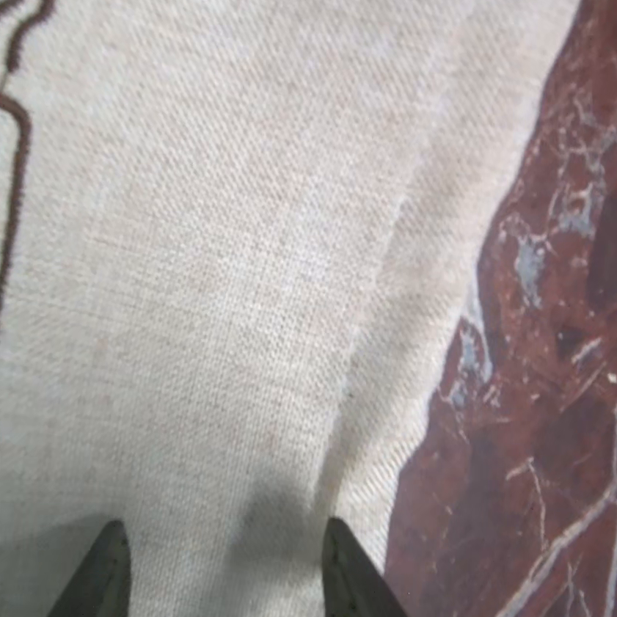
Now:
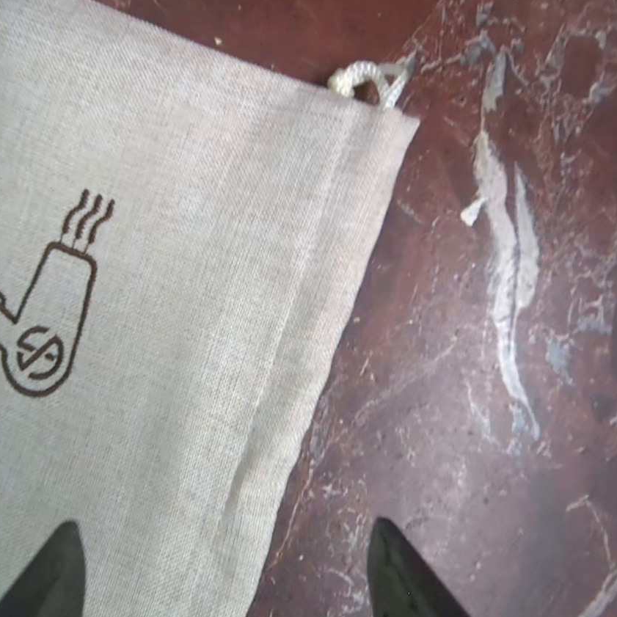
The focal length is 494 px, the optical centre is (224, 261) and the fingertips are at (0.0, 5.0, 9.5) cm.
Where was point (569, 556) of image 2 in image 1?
[500, 538]
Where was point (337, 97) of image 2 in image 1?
out of view
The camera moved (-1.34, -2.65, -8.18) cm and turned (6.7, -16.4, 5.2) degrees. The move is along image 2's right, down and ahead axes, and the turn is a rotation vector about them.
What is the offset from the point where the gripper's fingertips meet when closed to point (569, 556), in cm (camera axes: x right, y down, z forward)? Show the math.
In image 1: (500, 538)
Lens distortion: small
Without the rotation = (500, 538) rotated by (-6.7, 16.4, -5.2) degrees = (809, 667)
Parallax in x = 809 - 569 = 240 px
Pixels from centre = 809 - 224 = 585 px
Depth = (focal length * move right - pixels from centre * move ahead) / parallax = (494 * (-1.34) - 585 * (-8.18)) / 240 = (-661.96 - (-4785.3)) / 240 = 4123.34 / 240 = 17.2 cm
Right of the camera ≈ 12.1 cm
Down from the camera ≈ 9.7 cm
From the fingertips = (right, down, depth) - fingertips = (12.1, 9.7, 17.2) - (0.0, 5.0, 9.5) = (12.1, 4.7, 7.7) cm
Would closing now pinch that exact spot? no
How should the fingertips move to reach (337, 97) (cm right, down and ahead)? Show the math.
In image 1: out of view, so can't triangulate
Depth by eye ≈ 17.3 cm
Right of the camera ≈ 4.0 cm
Down from the camera ≈ -5.4 cm
From the fingertips = (right, down, depth) - fingertips = (4.0, -5.4, 17.3) - (0.0, 5.0, 9.5) = (4.0, -10.4, 7.8) cm
Would closing now pinch that exact spot? no
